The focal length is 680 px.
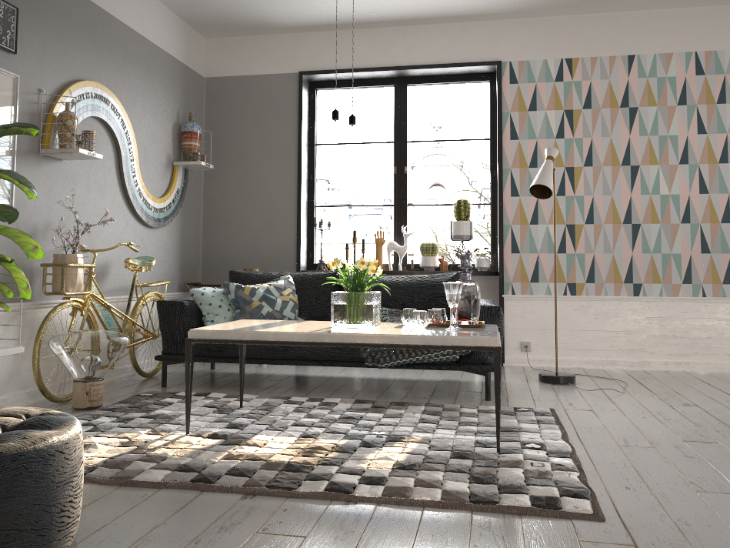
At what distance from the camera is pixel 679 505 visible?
239 centimetres

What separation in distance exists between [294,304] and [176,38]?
2.67 meters

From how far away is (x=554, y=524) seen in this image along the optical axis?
7.24 ft

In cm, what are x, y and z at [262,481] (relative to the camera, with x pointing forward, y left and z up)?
(254, 37, -75)

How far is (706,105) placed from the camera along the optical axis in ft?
18.2

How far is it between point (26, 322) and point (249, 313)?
138cm

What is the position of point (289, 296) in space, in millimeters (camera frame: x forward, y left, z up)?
(4870, 537, -159)

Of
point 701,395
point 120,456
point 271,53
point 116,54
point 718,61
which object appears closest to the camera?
point 120,456

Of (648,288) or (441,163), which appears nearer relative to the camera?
(648,288)

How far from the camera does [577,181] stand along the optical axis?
18.8ft

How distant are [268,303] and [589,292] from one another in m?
2.72

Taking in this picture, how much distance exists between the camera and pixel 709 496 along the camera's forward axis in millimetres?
2488

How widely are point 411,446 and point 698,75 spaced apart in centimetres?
430

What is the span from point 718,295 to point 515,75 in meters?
2.45

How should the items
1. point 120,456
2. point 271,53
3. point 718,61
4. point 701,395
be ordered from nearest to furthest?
point 120,456 < point 701,395 < point 718,61 < point 271,53

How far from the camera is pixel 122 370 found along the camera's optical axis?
198 inches

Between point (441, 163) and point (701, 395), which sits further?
point (441, 163)

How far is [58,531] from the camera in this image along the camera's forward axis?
1864 millimetres

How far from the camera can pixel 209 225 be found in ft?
20.8

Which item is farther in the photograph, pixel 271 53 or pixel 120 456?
pixel 271 53

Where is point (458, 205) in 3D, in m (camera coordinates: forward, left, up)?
(5.90, -0.81, 0.60)

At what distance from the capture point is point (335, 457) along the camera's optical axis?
2.87 metres

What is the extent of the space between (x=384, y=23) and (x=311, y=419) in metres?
3.82
